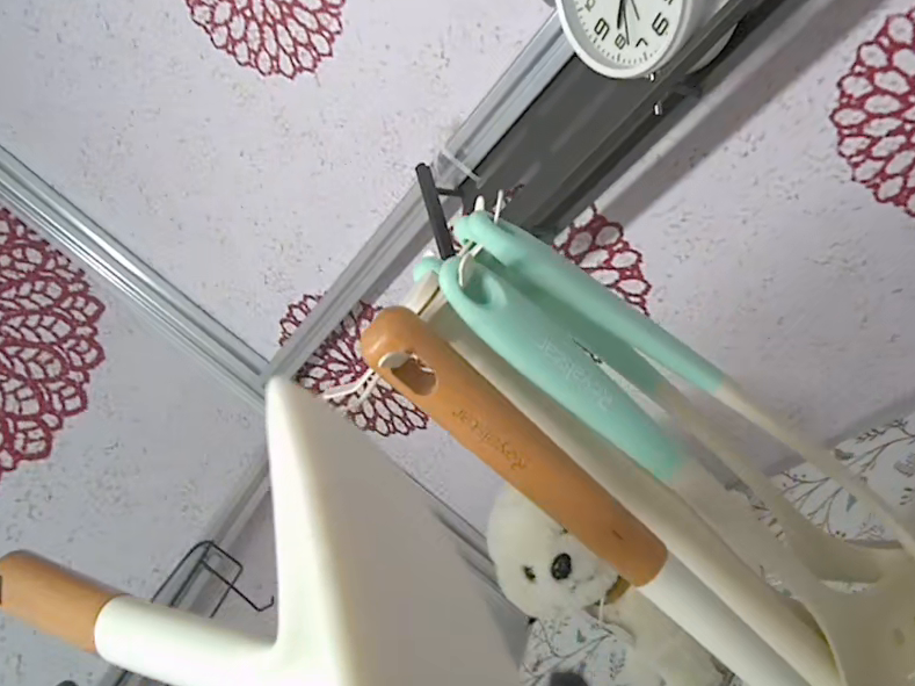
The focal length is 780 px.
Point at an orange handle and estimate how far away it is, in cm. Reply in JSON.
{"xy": [404, 346], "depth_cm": 24.6}
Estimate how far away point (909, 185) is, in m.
0.597
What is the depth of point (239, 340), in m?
0.956
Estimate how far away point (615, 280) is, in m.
0.736
